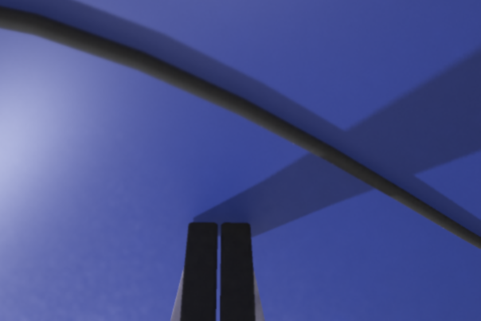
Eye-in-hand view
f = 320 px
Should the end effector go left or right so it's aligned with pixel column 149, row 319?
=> left
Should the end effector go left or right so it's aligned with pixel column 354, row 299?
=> right
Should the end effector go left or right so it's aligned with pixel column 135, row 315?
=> left
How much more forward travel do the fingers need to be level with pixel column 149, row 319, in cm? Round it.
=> 1
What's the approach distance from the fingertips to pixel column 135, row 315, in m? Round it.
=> 0.01
